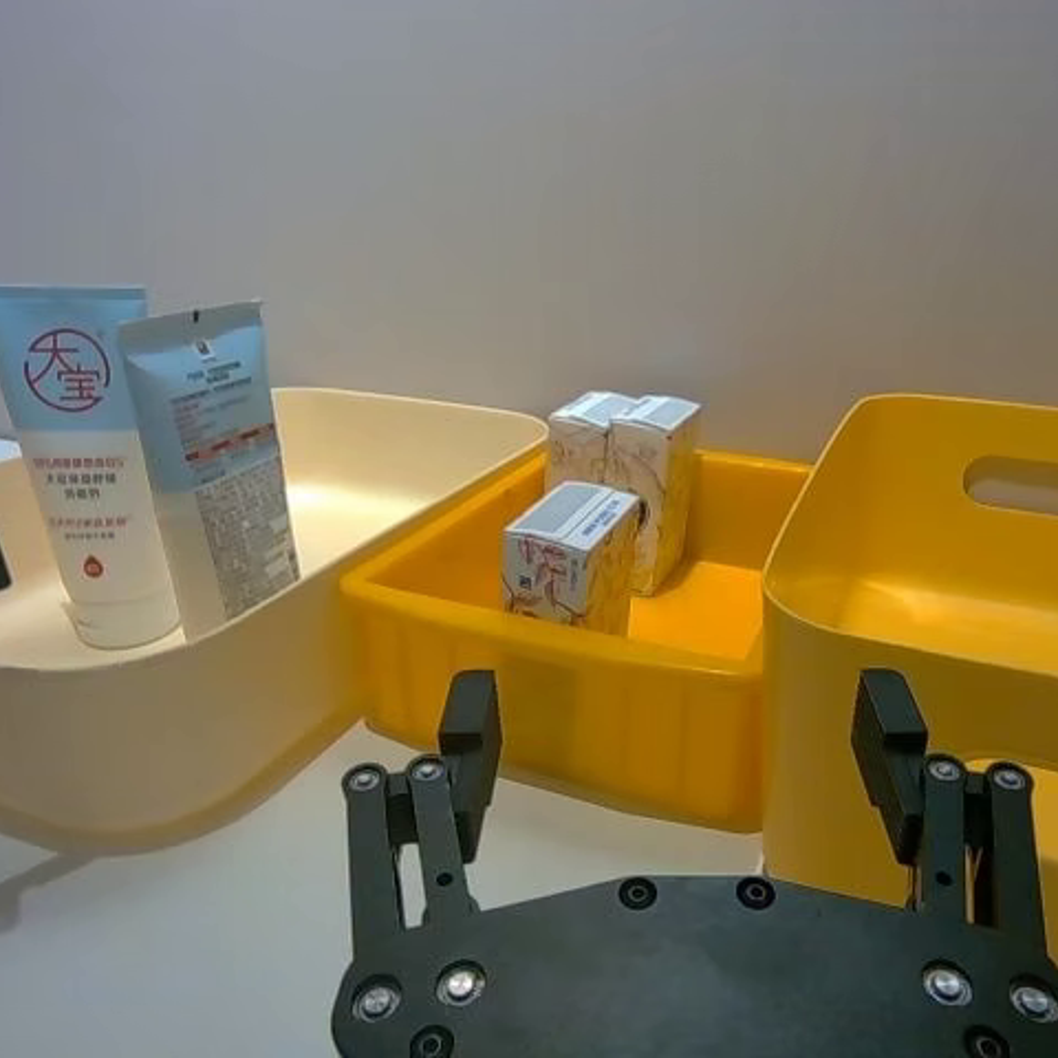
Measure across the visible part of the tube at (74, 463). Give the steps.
True size ≈ 17.5 cm
Edge pixels: (57, 288), (92, 645)
Apparent size = sqrt((92 - 57)^2 + (645 - 288)^2) = 359 px
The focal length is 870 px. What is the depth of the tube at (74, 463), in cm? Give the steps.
Distance = focal length * true size / apparent size = 870 * 17.5 / 359 = 42.4 cm
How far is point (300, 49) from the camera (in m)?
0.54
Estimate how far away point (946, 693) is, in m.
0.22
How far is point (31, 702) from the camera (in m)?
0.28
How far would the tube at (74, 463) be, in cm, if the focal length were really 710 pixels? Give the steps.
Distance = focal length * true size / apparent size = 710 * 17.5 / 359 = 34.6 cm
